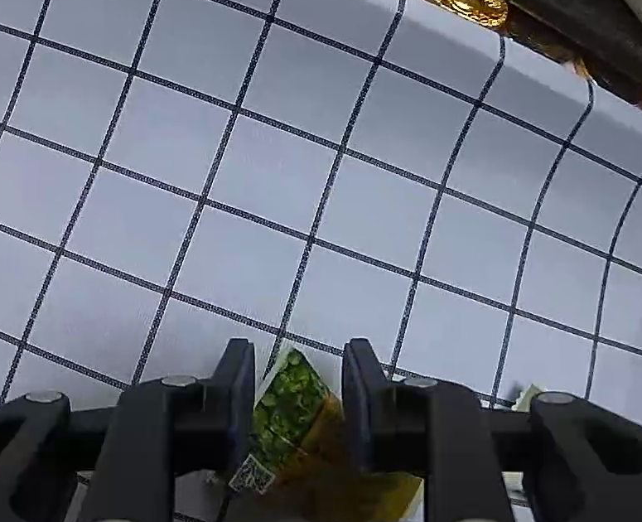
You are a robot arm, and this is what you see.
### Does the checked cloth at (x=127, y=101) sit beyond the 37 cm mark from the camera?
Nope.

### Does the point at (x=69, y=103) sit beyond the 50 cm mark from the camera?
Nope.

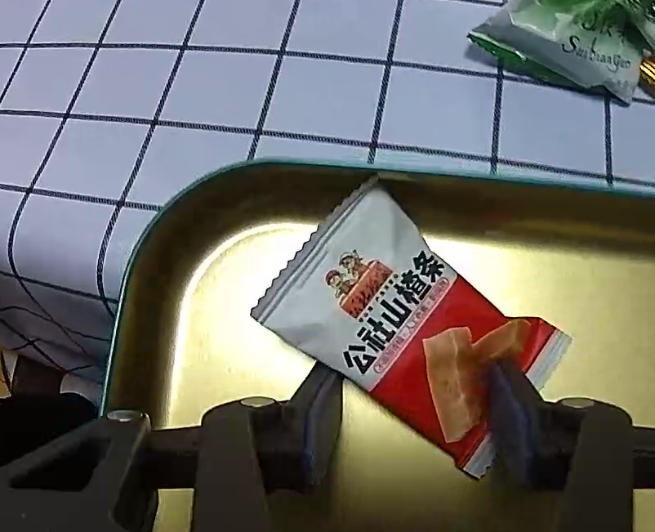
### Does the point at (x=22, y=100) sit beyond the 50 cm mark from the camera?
Nope.

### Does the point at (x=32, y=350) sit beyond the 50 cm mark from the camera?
Nope.

